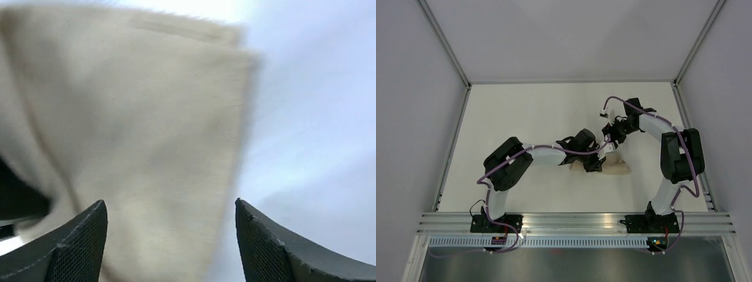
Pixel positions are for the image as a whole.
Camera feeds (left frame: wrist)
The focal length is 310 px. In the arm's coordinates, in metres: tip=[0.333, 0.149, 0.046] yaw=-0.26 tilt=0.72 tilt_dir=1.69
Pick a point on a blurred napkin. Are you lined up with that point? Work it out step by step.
Blurred napkin: pixel (144, 114)
Where the gripper would land if it went straight down: (192, 183)
Offset right in the image ≈ -0.029 m
Offset up in the image ≈ 0.042 m
Image right, in the arm's axes = (cos(yaw), sin(yaw)) = (cos(-0.26), sin(-0.26)) = (0.966, -0.257)
Image up, in the arm's axes = (-sin(yaw), cos(yaw)) = (0.257, 0.966)
Move = offset right · image right + offset up · image up = -0.029 · (0.966, -0.257) + 0.042 · (0.257, 0.966) = (-0.017, 0.048) m
Goal = tip + move = (0.333, 0.149) + (-0.017, 0.048) = (0.316, 0.197) m
Length of the move = √((-0.017)² + 0.048²) = 0.051 m
Lined up (within 0.02 m)? 0.051 ≥ 0.02, so no
